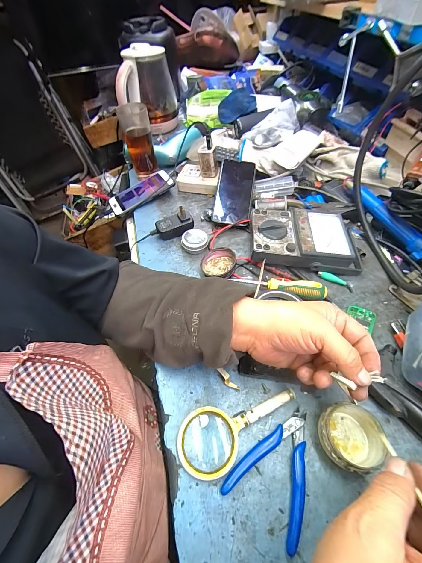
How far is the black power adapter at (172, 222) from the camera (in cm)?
47.3
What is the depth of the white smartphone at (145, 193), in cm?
56.4
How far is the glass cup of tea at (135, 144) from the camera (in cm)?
56.9
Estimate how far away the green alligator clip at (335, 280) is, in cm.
40.6
